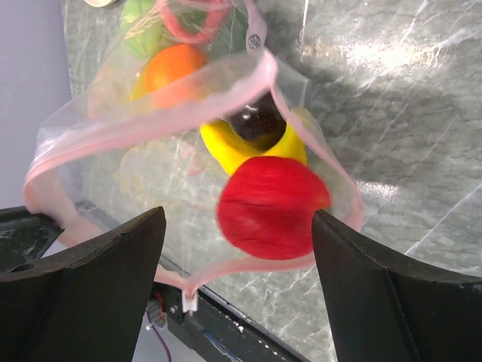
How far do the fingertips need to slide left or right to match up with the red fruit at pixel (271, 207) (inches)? 0.7 inches right, more or less.
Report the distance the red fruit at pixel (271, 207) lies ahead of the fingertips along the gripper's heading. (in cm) About 1.0 centimeters along the axis.
